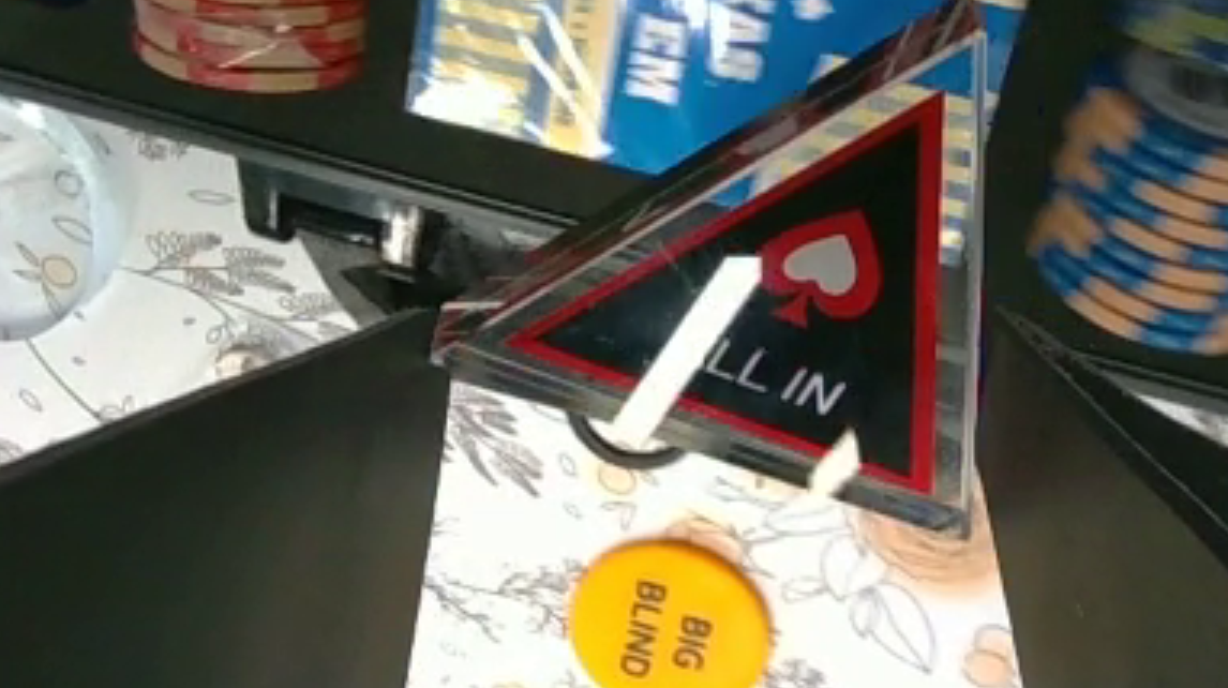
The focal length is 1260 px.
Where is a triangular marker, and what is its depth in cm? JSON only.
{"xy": [847, 191], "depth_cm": 12.6}
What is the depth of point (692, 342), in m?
0.127
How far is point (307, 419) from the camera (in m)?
0.105
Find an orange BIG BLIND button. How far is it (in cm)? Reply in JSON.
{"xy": [670, 628], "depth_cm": 29.9}
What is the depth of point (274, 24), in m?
0.198
